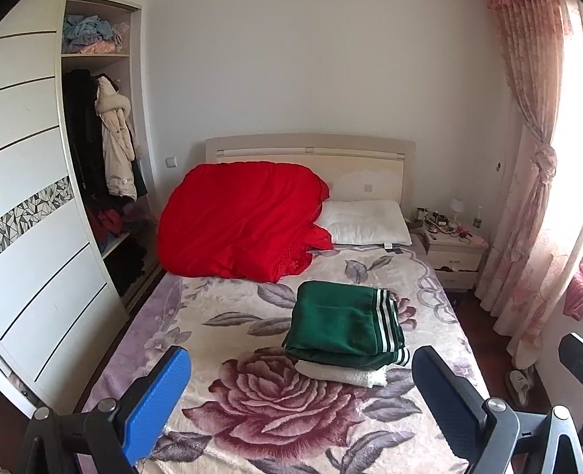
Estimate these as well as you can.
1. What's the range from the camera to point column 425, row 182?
196.2 cm
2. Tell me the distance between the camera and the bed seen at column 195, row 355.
80.9 cm
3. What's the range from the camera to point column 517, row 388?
100.0 cm
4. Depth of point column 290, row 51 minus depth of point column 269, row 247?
46.0 cm
